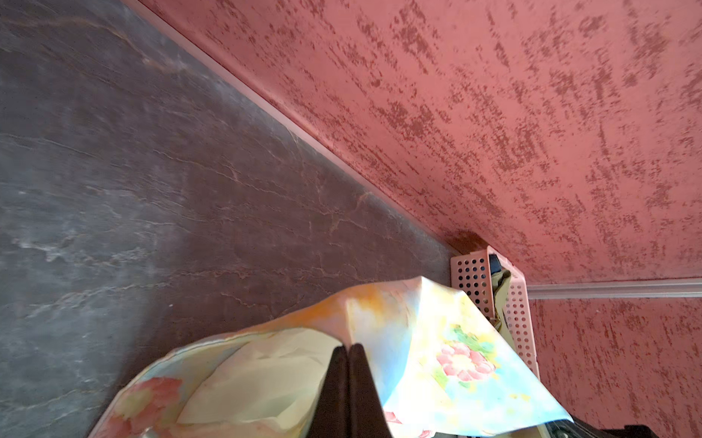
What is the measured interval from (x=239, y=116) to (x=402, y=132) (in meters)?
0.200

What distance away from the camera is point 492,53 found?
0.235 metres

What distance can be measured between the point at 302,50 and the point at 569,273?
796mm

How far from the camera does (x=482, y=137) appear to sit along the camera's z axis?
32.2 centimetres

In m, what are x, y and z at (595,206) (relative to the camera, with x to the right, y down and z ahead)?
(0.385, -0.019, 0.402)

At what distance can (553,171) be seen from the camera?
1.156 ft

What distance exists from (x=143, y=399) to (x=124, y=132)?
0.612 feet

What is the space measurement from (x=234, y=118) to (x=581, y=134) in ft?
1.289

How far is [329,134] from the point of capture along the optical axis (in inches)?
14.41

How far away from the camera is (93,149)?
0.607ft

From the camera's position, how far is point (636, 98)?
24.8cm

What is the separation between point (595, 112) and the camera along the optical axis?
0.267 metres

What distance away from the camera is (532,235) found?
520 millimetres

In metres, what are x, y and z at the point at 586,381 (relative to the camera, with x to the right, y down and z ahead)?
(0.610, 0.393, 0.670)

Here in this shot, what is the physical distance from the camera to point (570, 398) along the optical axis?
0.678m

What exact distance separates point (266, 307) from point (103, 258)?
0.437ft

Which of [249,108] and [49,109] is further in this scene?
[249,108]

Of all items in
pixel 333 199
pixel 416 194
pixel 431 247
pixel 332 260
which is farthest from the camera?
pixel 431 247

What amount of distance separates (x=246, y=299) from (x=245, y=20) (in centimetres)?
25.6

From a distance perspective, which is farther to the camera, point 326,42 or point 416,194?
point 416,194

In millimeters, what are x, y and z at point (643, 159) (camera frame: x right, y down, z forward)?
(353, -68, 309)

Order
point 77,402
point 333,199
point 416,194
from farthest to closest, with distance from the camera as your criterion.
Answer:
point 416,194
point 333,199
point 77,402

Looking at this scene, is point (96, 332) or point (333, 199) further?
point (333, 199)
